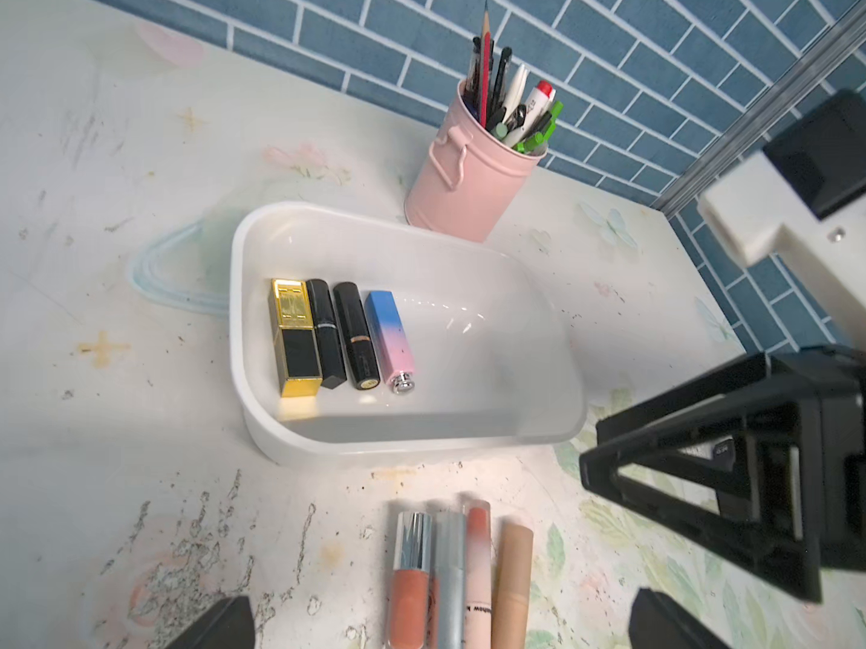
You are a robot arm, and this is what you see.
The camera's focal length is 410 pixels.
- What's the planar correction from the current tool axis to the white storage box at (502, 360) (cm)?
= 5.8 right, then 7.6 down
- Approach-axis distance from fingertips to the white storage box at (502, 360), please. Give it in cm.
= 28.0
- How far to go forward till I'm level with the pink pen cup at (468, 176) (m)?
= 0.323
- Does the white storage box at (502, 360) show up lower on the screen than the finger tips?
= no
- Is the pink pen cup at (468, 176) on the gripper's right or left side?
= right
